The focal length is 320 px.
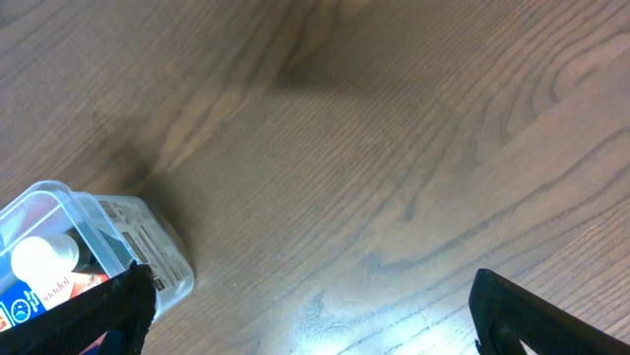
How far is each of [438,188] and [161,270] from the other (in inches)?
9.53

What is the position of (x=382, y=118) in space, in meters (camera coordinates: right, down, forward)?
(0.063, -0.051, 0.287)

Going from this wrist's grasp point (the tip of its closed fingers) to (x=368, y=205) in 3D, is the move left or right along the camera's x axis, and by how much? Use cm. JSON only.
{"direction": "right", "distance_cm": 5.1}

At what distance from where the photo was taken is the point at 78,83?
323mm

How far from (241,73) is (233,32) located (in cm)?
4.1

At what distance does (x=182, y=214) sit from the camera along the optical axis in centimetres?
30.6

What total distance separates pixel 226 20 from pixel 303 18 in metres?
0.075

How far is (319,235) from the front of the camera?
29.0 cm

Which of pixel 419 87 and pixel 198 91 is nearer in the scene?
pixel 419 87

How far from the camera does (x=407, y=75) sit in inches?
11.23

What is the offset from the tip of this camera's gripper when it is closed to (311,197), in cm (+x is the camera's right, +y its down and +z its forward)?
(0.0, -1.5, 19.7)

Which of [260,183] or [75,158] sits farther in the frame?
[75,158]

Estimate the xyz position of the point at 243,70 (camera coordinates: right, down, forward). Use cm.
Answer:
(-6.5, -10.0, 30.3)

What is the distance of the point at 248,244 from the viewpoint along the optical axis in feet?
0.976

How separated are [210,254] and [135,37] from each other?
228 mm

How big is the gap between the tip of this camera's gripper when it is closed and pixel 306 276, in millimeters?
204

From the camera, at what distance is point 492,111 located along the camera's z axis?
276 mm

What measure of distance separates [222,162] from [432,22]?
0.230m

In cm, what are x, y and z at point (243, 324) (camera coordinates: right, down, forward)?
(-6.4, 13.8, 29.6)

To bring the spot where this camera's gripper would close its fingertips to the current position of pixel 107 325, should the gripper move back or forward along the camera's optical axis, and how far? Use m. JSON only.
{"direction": "back", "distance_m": 0.020}

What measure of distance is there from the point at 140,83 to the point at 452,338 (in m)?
0.375

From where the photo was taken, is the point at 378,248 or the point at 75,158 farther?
the point at 75,158

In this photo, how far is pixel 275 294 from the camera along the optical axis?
0.293 metres

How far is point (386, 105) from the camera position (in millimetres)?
287

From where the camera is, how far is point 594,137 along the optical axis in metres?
0.266
